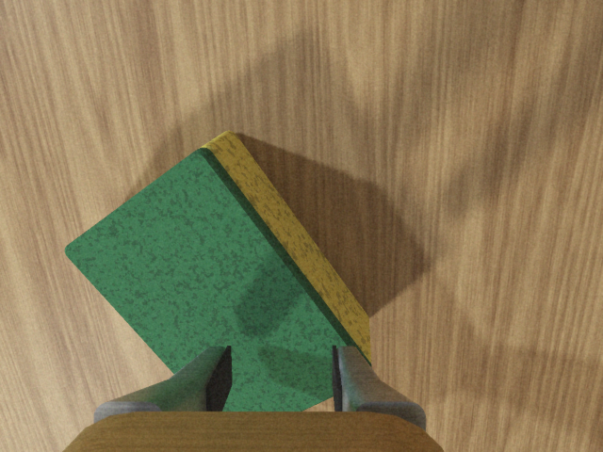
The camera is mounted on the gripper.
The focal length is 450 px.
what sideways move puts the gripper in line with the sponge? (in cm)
left: 1.7

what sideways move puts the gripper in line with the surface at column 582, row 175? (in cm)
right: 10.0

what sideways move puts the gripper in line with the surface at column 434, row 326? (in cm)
right: 5.8

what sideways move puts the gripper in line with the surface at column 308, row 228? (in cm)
right: 0.8

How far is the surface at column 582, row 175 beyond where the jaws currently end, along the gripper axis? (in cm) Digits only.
2.0

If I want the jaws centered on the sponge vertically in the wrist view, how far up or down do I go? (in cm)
up: 2.6

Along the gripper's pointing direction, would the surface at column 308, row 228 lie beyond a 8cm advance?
No

